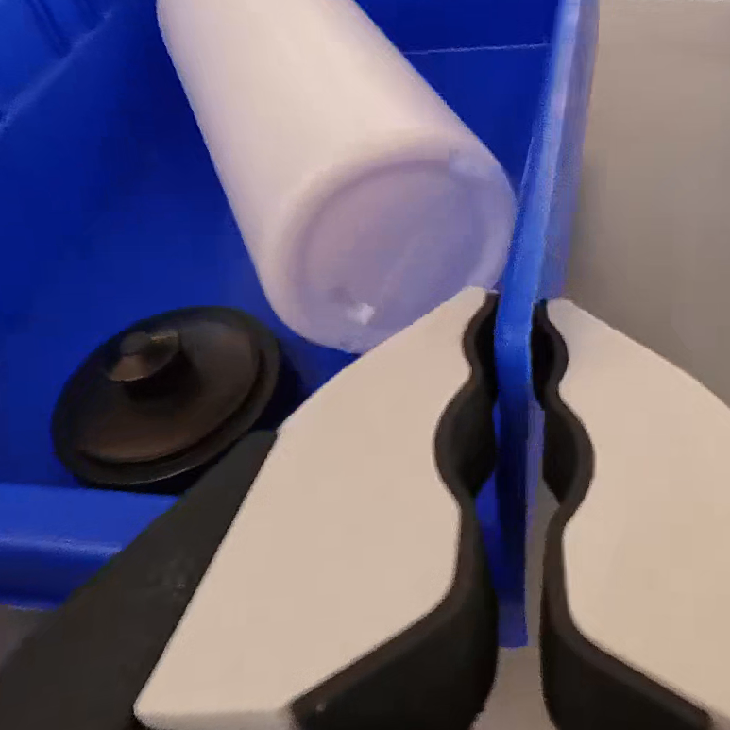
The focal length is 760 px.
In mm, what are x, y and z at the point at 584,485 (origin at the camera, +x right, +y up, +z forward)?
(26, -14, 84)

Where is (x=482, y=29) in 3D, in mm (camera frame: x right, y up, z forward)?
(56, 149, 334)

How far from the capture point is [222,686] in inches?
2.73

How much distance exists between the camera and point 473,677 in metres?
0.076

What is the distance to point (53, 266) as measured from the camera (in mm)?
298

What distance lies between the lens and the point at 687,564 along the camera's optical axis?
72 millimetres

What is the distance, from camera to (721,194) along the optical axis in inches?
11.66

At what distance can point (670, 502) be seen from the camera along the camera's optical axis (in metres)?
0.079

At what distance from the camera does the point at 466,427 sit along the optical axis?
0.097 meters

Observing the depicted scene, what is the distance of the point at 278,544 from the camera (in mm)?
82

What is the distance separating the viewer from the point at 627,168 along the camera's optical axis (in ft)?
1.045
